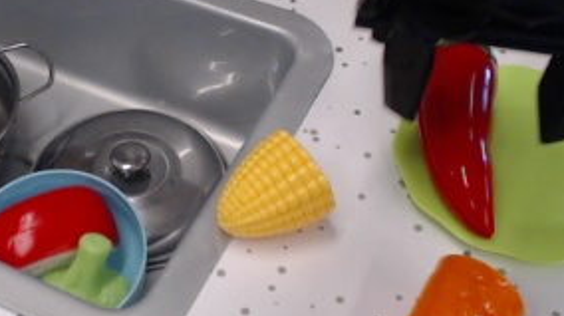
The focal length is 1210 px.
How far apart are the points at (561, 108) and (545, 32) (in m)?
0.034
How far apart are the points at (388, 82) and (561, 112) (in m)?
0.061
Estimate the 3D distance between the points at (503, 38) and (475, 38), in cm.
0.9
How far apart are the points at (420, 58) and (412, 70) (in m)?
0.007
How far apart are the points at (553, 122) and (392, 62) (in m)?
0.067
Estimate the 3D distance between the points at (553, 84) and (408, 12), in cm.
7.3
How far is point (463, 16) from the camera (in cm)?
40.0
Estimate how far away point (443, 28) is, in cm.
40.1
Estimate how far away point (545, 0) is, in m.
0.374
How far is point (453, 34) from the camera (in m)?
0.403
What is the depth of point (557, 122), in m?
0.419
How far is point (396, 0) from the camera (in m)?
0.401
